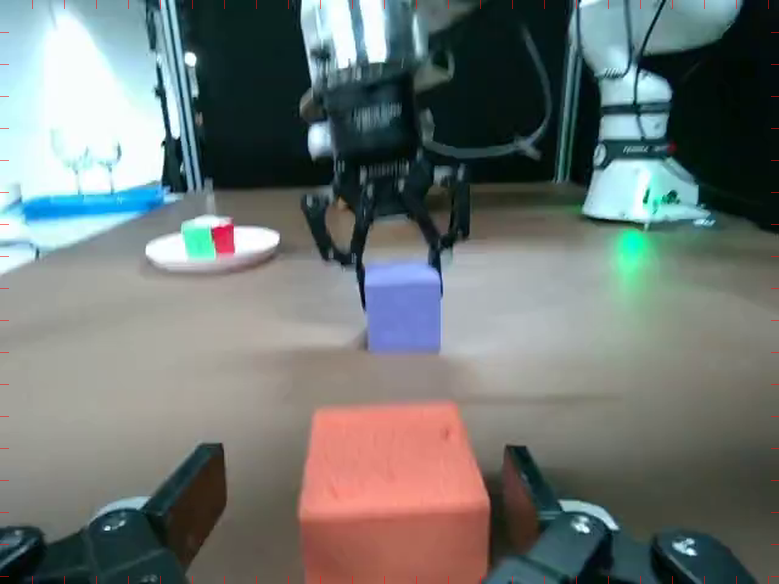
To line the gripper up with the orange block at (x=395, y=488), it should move 1.0 cm to the right and 1.2 cm down.
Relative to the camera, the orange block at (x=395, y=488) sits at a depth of 15.7 cm.
